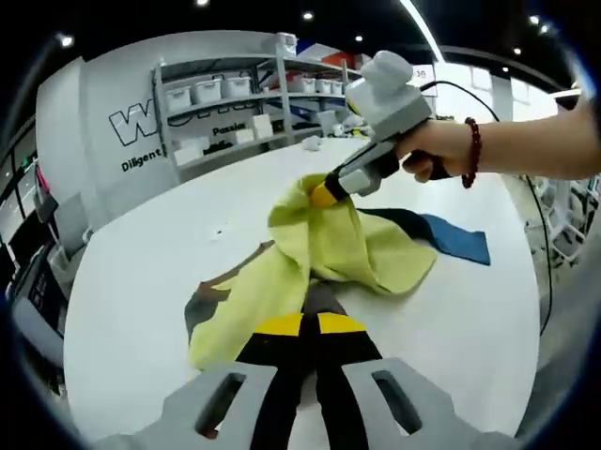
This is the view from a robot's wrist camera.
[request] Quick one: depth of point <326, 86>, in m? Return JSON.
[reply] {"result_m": 2.63}
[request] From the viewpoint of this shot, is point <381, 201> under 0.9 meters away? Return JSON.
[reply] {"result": true}
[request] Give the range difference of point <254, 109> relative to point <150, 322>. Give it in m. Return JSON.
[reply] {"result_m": 2.37}
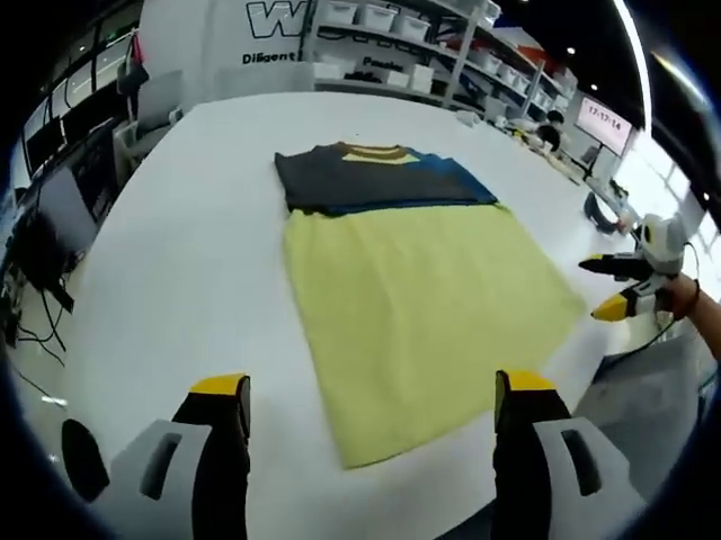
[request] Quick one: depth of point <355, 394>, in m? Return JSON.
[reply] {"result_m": 0.15}
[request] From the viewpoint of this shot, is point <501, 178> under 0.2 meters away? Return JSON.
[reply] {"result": false}
